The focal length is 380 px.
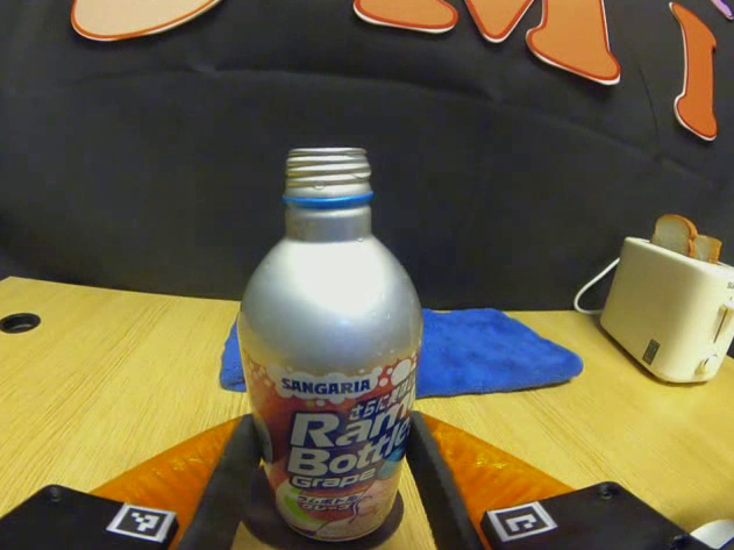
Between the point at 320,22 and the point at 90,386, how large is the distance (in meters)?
0.412

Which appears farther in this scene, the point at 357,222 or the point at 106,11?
the point at 106,11

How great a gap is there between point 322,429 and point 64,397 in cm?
21.1

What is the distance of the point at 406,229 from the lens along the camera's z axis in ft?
1.256

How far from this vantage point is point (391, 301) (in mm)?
97

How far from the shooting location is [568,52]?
0.308 meters

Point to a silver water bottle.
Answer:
(329, 350)

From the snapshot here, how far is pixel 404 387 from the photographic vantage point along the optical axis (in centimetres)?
10.5

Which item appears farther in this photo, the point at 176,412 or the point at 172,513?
the point at 176,412

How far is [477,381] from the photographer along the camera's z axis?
0.271 meters

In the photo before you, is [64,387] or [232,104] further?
[232,104]

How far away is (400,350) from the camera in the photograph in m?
0.098

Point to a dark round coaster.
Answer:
(326, 547)

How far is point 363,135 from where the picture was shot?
0.335 meters

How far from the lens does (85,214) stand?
31.7 centimetres

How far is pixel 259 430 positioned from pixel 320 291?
0.063 m

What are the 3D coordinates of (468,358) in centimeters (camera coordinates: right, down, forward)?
(8.4, 7.7, 29.0)

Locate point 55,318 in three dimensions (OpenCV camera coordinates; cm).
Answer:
(-30.1, 5.2, 26.7)

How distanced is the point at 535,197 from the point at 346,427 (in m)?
0.380
